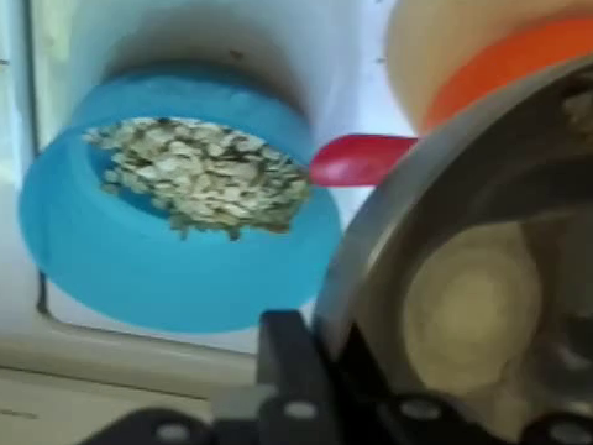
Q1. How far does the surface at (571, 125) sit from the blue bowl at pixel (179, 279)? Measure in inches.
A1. 8.8

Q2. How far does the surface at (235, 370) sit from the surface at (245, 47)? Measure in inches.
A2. 8.4

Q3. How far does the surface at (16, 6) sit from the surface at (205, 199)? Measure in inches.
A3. 3.9

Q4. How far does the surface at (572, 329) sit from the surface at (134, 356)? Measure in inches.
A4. 12.2

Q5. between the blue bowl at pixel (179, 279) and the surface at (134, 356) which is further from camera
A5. surface at (134, 356)

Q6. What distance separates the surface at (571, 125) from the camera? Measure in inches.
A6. 7.1

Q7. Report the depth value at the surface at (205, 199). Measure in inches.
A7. 13.7

